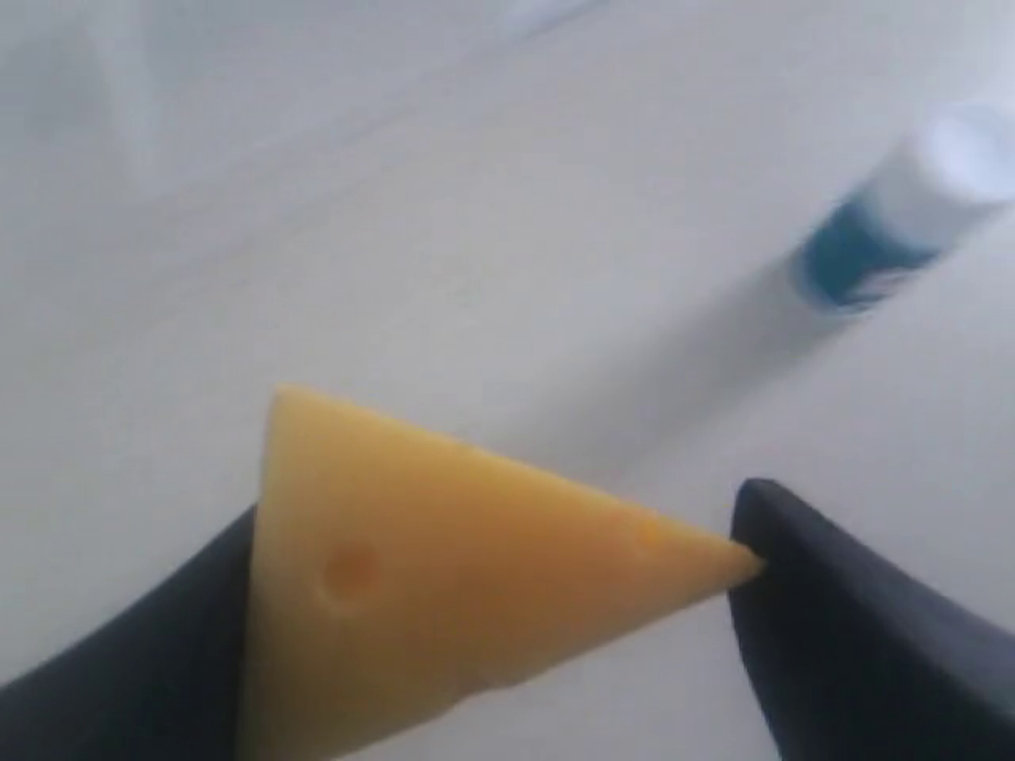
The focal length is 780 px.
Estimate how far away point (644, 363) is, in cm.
26.5
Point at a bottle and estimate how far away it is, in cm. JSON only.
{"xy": [946, 178], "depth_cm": 21.8}
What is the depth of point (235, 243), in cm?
25.8
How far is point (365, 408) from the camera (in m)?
0.24
